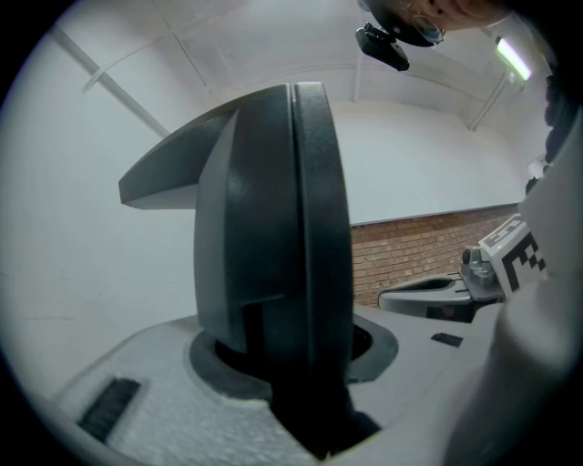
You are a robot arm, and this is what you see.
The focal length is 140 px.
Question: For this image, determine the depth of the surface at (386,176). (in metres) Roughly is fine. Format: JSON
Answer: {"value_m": 1.05}

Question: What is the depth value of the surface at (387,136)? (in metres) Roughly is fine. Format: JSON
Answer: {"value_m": 1.14}

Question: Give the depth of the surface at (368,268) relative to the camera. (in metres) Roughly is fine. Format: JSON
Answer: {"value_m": 1.05}

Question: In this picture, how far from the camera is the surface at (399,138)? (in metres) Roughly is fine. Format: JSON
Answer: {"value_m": 1.11}

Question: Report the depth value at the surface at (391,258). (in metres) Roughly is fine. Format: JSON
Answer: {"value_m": 1.02}

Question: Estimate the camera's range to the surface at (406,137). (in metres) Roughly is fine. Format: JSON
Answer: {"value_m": 1.09}

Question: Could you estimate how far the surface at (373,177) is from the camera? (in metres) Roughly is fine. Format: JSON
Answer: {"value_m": 1.07}

